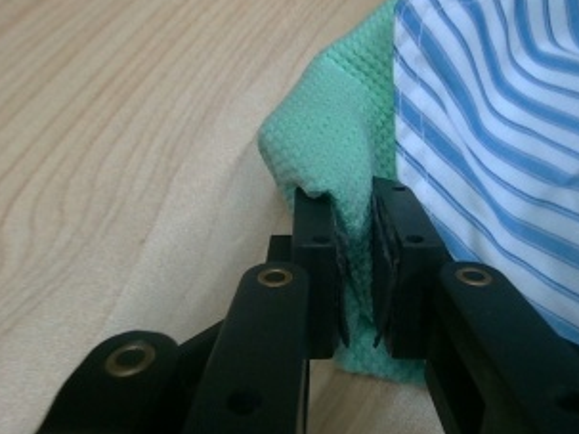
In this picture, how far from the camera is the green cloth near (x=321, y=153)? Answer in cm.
The green cloth near (x=321, y=153) has a depth from the camera of 9.7 cm.

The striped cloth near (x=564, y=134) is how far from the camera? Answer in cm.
The striped cloth near (x=564, y=134) appears at a camera distance of 11.0 cm.

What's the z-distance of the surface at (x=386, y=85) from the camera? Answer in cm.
The surface at (x=386, y=85) has a depth from the camera of 11.3 cm.

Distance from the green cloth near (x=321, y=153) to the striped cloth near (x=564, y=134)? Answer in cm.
The estimated distance from the green cloth near (x=321, y=153) to the striped cloth near (x=564, y=134) is 7.1 cm.

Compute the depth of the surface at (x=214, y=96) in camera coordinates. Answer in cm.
Looking through the camera, the surface at (x=214, y=96) is about 13.1 cm away.

